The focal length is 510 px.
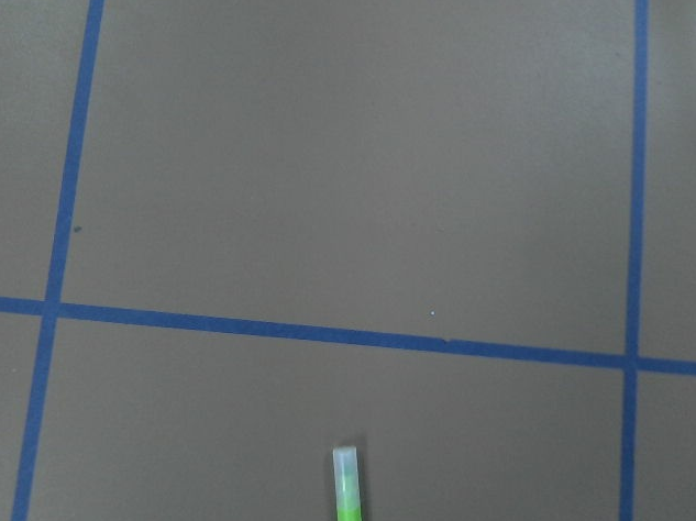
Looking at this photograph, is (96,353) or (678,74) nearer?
(96,353)

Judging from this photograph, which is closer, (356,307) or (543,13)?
(356,307)

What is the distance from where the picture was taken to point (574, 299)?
0.365 meters

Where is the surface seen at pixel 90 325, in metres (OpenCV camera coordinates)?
(-0.172, 0.044, 0.341)

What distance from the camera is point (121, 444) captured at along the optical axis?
13.21 inches

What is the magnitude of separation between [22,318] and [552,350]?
1.190 ft

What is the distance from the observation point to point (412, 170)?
36.6 centimetres

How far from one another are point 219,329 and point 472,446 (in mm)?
191

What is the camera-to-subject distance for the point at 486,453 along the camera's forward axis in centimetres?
35.0

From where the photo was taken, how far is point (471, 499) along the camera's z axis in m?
0.347

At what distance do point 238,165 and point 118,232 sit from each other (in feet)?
0.306

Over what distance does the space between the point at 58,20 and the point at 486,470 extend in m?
0.434

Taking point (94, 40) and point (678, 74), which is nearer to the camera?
point (94, 40)

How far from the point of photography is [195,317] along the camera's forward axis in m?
0.346

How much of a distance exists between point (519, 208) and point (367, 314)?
0.134 m

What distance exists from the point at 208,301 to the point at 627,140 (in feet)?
1.068

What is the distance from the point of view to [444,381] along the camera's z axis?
0.353m

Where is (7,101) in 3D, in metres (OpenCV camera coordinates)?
(-0.235, -0.110, 0.351)

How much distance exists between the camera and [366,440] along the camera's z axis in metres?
0.346

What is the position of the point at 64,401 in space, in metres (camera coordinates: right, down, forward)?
(-0.187, 0.093, 0.336)

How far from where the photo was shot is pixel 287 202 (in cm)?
35.7
